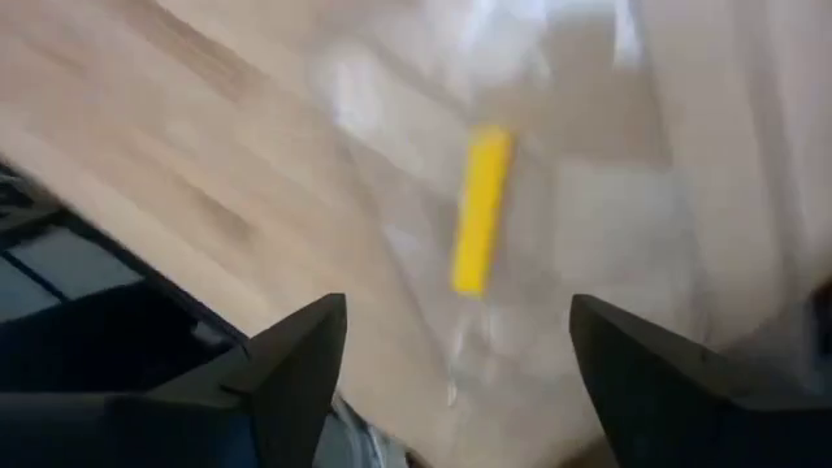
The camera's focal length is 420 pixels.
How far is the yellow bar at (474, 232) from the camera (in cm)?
21.5
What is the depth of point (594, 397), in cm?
9.5
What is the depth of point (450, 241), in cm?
22.6
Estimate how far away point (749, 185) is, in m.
0.17
